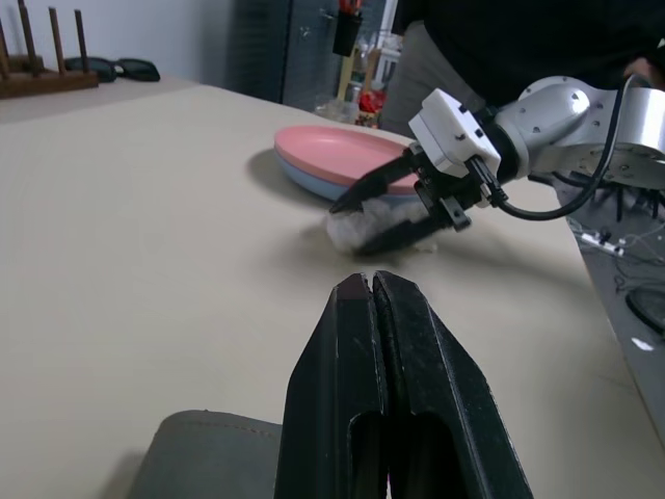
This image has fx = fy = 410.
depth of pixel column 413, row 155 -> 0.311 metres
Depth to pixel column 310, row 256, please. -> 0.313 metres
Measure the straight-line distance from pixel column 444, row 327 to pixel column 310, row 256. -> 0.244 metres
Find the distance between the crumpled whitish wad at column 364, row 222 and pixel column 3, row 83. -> 0.501 metres
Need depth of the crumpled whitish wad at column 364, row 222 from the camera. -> 0.319 metres
